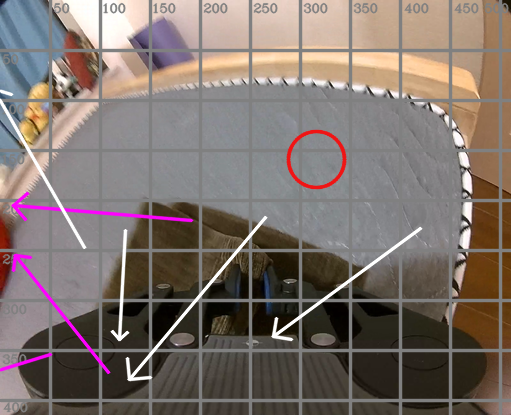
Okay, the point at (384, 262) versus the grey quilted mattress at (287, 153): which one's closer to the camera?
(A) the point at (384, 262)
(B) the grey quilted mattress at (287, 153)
(A) the point at (384, 262)
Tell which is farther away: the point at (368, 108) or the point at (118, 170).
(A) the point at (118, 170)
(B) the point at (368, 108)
(A) the point at (118, 170)
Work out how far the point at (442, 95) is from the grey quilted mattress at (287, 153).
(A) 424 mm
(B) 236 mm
(B) 236 mm
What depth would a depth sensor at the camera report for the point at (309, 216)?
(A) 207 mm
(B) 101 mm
(A) 207 mm
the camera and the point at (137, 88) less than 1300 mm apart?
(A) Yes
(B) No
(A) Yes
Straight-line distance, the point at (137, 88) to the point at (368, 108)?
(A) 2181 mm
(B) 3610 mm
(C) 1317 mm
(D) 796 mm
(D) 796 mm
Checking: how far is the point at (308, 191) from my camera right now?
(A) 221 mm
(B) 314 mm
(A) 221 mm
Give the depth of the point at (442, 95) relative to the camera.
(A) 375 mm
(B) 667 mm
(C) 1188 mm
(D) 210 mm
(D) 210 mm
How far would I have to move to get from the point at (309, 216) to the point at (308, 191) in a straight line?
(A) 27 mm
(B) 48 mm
(A) 27 mm
